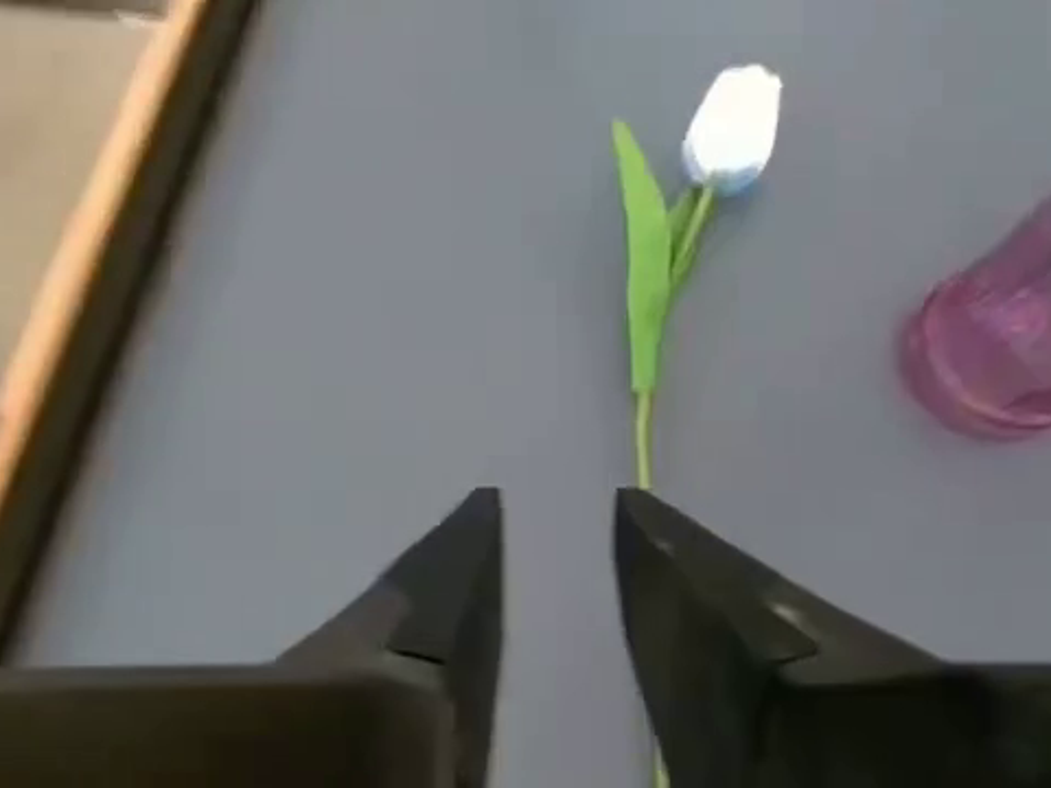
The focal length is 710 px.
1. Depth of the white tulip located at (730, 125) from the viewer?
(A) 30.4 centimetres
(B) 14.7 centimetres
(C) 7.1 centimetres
A
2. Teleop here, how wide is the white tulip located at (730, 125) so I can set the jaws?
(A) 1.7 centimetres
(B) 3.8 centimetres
B
